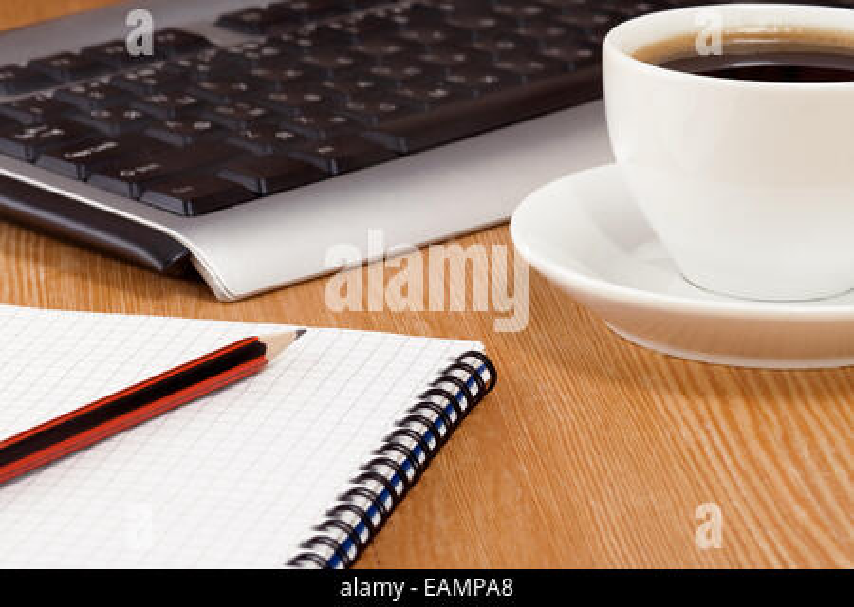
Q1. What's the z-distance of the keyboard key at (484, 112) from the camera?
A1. The keyboard key at (484, 112) sits about 69.6 cm away.

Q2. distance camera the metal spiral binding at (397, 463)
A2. Estimated at 53.1 cm.

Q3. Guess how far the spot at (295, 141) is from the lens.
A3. It's roughly 66.8 cm from the lens.

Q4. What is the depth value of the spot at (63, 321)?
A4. The spot at (63, 321) sits about 59.9 cm away.

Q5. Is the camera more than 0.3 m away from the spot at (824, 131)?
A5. yes

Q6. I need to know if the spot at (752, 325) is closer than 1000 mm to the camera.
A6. yes

